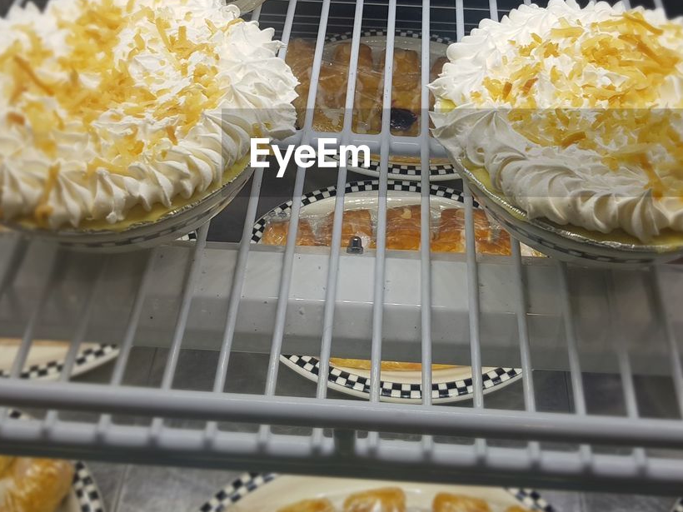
Input: For the log: distance between the dessert in plastic wrap at <396, 231> and the point at <139, 147> in centimeters?
Output: 26.0 centimeters
Input: For the log: distance between the cream pie with chocolate garnish at <104, 106> and the point at <491, 55> in centimeters?
Output: 29.2 centimeters
Input: For the log: distance between the point at <554, 221> and the point at <10, 249> in centimeters?
Output: 39.5 centimeters
Input: What is the depth value of the dessert in plastic wrap at <396, 231> in centimeters?
Output: 85.1 centimeters
Input: how far away is the point at <139, 147> from the camera in this shot
Report lengths in centimeters.
Output: 68.0 centimeters
